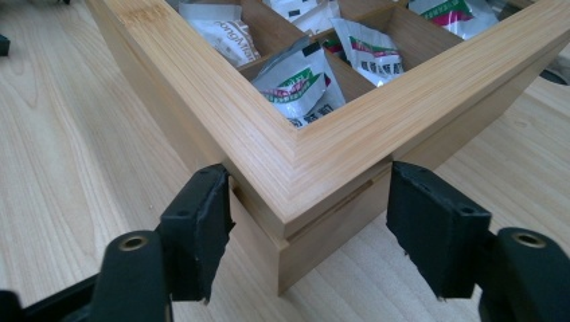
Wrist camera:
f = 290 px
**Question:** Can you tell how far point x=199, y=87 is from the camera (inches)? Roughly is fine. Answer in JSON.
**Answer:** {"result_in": 4}

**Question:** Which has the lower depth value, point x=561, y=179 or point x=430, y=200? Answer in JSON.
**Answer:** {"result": "point x=430, y=200"}

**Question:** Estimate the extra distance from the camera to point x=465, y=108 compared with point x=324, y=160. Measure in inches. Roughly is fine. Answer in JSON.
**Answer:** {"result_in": 1}

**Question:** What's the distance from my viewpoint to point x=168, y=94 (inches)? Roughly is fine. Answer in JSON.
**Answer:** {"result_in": 4}

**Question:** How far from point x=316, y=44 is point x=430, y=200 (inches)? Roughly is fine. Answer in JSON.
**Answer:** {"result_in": 4}

